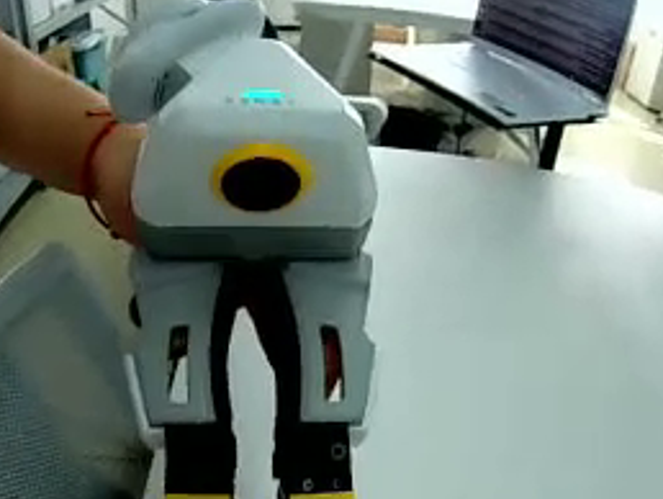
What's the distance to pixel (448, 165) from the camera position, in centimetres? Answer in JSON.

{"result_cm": 80.2}

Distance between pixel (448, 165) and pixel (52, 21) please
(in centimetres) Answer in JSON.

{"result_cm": 218.9}

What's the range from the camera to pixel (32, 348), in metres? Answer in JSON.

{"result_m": 0.329}

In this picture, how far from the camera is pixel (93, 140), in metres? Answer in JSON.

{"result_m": 0.243}

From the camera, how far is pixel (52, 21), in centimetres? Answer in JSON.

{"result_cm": 215.4}

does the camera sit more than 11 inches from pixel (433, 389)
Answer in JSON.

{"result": true}

